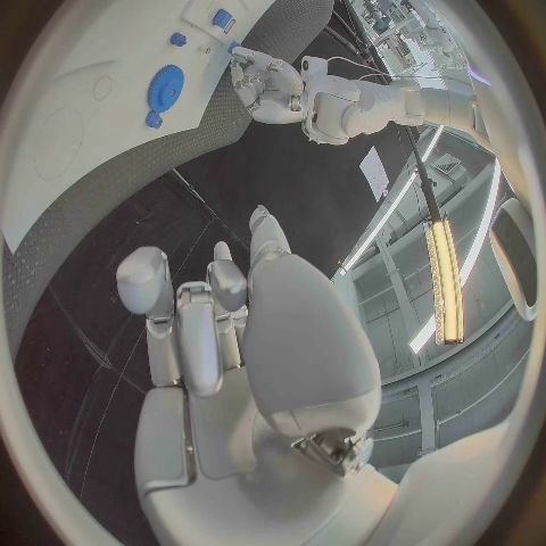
**Question:** Estimate, in the real 3D scene, the distance from the spot at pixel (283, 224) to the spot at pixel (145, 222).
Options: 70.0 inches | 144.0 inches | 34.0 inches
**Answer:** 34.0 inches

**Question:** Estimate, in the real 3D scene, the distance from the spot at pixel (324, 233) to the spot at pixel (382, 331).
Options: 358.2 inches | 720.7 inches | 178.0 inches | 88.5 inches
**Answer:** 88.5 inches

**Question:** Estimate, in the real 3D scene, the distance from the spot at pixel (236, 172) to the spot at pixel (248, 156).
Options: 1.1 inches | 2.2 inches | 4.5 inches
**Answer:** 4.5 inches

**Question:** What's the depth of the spot at pixel (283, 224) in this frame?
Options: 40.7 inches | 67.6 inches
**Answer:** 40.7 inches

**Question:** Looking at this photo, what's the depth of the spot at pixel (382, 331)?
Options: 27.3 inches | 87.5 inches | 15.2 inches | 48.8 inches
**Answer:** 87.5 inches

**Question:** How far from the camera would you say the spot at pixel (236, 172) is?
Options: 34.8 inches | 58.5 inches | 98.2 inches
**Answer:** 34.8 inches

**Question:** depth of the spot at pixel (248, 156)
Options: 71.4 inches | 7.5 inches | 15.8 inches | 33.6 inches
**Answer:** 33.6 inches

**Question:** Range to the spot at pixel (324, 233)?
Options: 93.2 inches | 63.9 inches | 43.8 inches
**Answer:** 43.8 inches

